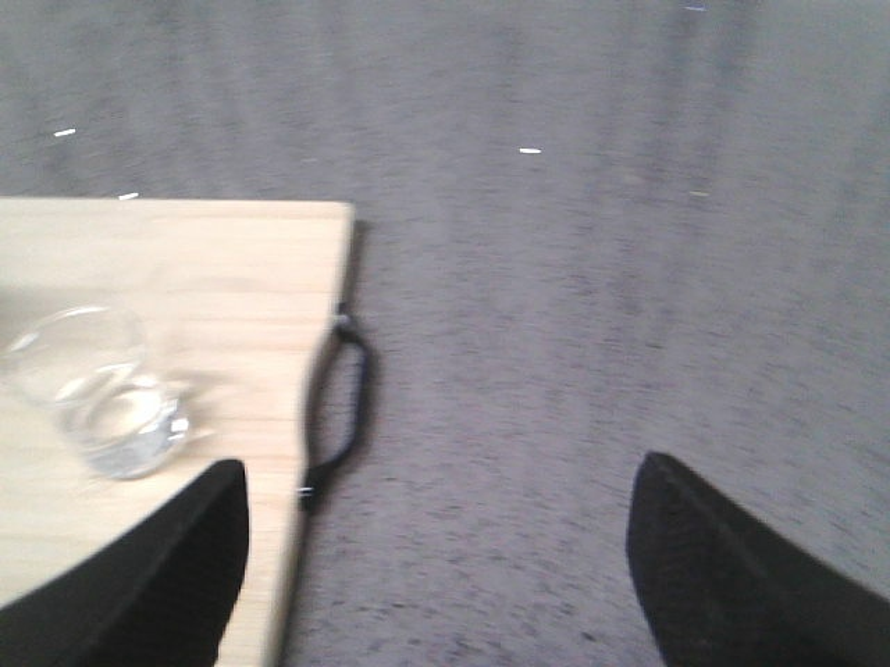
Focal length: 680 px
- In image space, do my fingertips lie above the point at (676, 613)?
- Yes.
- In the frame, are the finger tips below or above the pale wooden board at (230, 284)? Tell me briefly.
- The finger tips appear below the pale wooden board at (230, 284) in the frame.
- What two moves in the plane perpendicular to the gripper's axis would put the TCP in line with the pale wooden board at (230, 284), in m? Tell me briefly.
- Shift 0.114 m left and 0.039 m down.
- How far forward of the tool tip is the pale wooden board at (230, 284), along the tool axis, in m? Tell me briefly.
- I'd say 0.247 m.
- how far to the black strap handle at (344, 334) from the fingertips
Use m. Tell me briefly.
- About 0.239 m from the black strap handle at (344, 334).
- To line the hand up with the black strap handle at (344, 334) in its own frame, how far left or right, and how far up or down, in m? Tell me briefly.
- Shift 0.052 m left and 0.059 m down.
